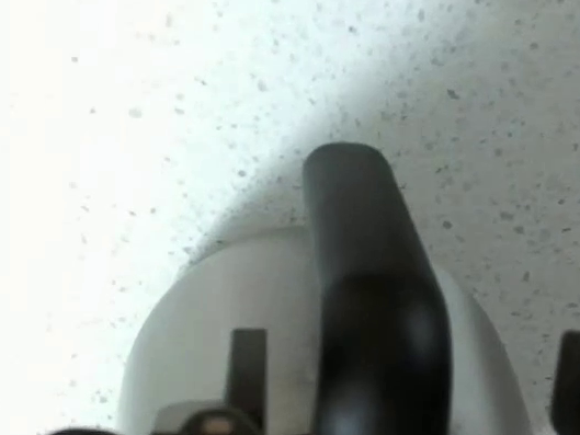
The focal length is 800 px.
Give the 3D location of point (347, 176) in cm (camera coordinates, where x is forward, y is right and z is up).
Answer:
(22.6, 1.6, 1.1)

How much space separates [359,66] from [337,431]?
17.3cm

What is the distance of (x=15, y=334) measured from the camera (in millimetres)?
330

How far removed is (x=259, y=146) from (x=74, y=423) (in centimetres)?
14.7

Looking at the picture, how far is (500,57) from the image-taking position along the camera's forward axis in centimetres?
30.5

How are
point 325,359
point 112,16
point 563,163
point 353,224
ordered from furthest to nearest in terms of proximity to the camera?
point 563,163, point 112,16, point 353,224, point 325,359

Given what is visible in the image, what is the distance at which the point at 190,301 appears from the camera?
276 mm

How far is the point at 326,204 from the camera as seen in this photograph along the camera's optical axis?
0.699ft

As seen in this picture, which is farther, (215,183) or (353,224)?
(215,183)

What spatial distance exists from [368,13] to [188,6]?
0.065 meters

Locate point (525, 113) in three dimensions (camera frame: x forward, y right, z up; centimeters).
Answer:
(31.1, 8.8, 3.9)

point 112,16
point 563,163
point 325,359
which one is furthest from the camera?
point 563,163

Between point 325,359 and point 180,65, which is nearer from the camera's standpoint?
point 325,359

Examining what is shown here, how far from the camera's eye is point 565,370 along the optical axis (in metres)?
0.161

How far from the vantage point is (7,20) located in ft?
0.965

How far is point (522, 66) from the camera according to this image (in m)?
0.306

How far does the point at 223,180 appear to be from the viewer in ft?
1.029

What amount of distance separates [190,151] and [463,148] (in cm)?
10.4

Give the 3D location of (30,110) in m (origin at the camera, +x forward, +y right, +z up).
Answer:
(0.303, -0.098, 0.040)

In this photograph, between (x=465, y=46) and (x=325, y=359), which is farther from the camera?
(x=465, y=46)

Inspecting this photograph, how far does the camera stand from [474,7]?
0.300 m

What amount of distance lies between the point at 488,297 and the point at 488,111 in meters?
0.076

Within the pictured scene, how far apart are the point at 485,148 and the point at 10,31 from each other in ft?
0.596
